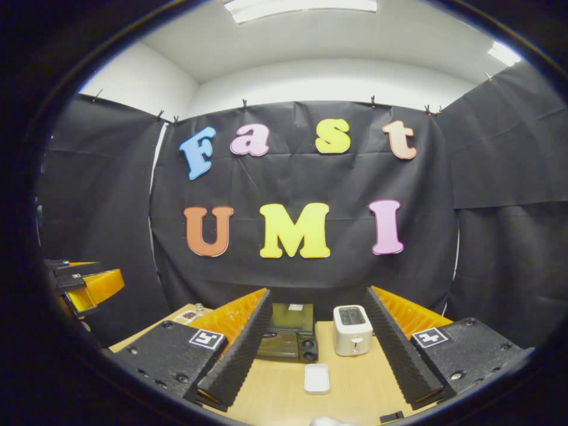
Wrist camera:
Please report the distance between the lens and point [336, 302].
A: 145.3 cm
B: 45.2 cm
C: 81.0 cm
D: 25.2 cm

C

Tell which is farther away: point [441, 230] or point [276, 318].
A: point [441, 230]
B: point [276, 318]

A

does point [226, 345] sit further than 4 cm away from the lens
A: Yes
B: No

A

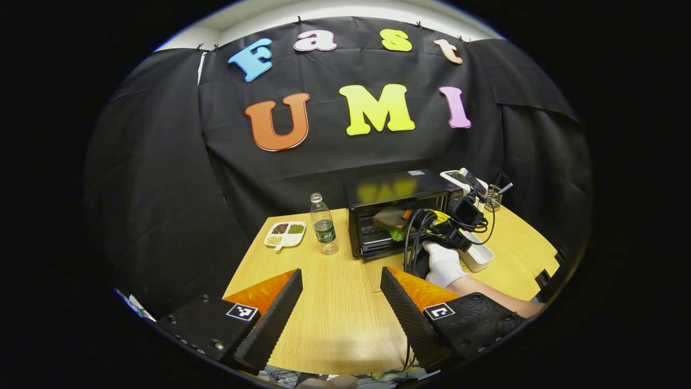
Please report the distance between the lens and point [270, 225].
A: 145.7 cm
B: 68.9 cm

B

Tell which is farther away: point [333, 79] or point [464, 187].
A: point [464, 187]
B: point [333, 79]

B

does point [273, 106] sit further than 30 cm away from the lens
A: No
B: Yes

B

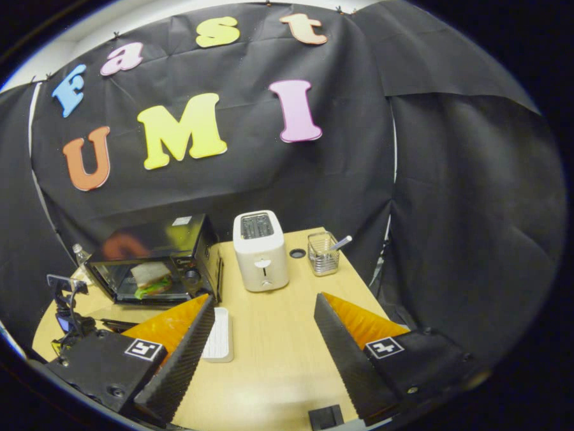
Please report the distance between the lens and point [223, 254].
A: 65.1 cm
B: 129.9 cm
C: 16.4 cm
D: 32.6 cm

A

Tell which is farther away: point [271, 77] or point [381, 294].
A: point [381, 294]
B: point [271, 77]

A

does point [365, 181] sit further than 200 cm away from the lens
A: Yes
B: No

B

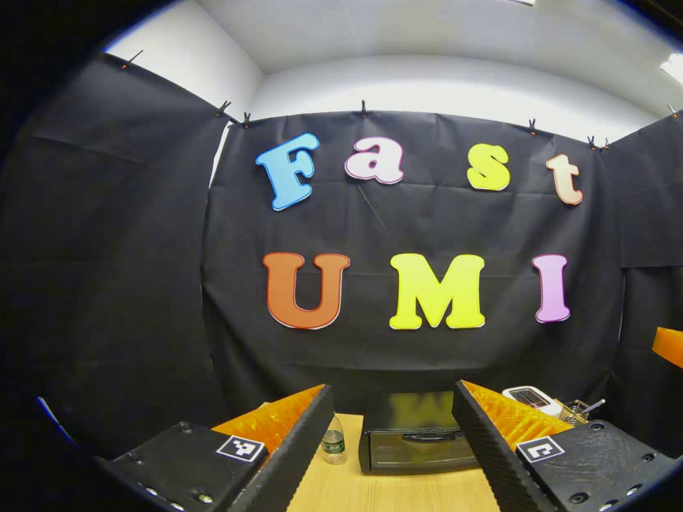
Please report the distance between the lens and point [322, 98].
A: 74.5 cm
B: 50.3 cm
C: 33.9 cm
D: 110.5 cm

D

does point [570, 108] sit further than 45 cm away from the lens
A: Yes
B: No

A

